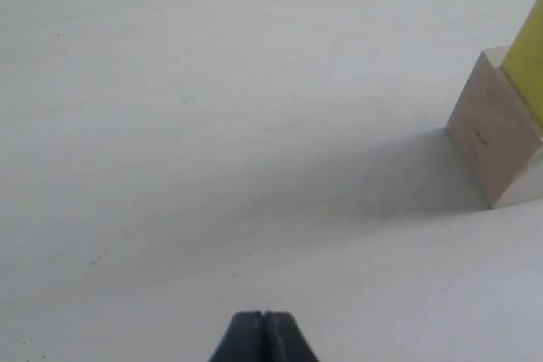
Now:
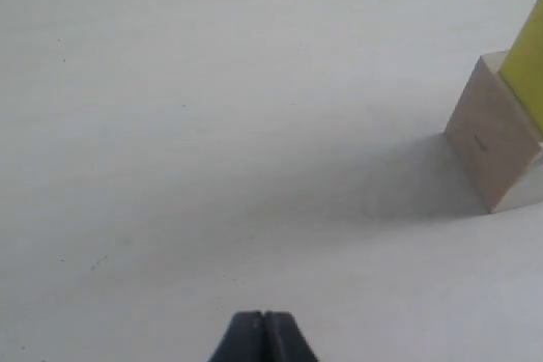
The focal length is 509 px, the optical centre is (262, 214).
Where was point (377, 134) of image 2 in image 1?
[378, 130]
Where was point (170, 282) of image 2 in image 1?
[170, 278]
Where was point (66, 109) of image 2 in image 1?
[66, 104]
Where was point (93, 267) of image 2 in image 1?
[93, 262]
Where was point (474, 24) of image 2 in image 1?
[475, 19]
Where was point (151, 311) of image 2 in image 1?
[151, 307]
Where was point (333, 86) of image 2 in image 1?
[333, 82]
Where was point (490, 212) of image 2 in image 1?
[491, 207]
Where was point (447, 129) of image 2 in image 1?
[448, 124]
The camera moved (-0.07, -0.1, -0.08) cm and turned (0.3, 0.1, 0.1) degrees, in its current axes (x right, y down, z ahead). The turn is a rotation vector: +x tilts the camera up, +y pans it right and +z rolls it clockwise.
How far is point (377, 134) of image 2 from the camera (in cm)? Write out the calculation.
Match in image 1: (378, 130)
Lens distortion: small
With the camera's turn undone = (378, 130) rotated by (-0.3, -0.1, -0.1) degrees = (377, 133)
Disparity in y = 133 - 134 = -1 px, too small to triangulate
Estimated depth ≈ 40.9 cm
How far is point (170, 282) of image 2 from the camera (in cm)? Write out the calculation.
Match in image 1: (170, 278)
Lens distortion: small
With the camera's turn undone = (170, 278) rotated by (-0.3, -0.1, -0.1) degrees = (169, 281)
Disparity in x = 169 - 170 = -1 px, too small to triangulate
Estimated depth ≈ 34.6 cm
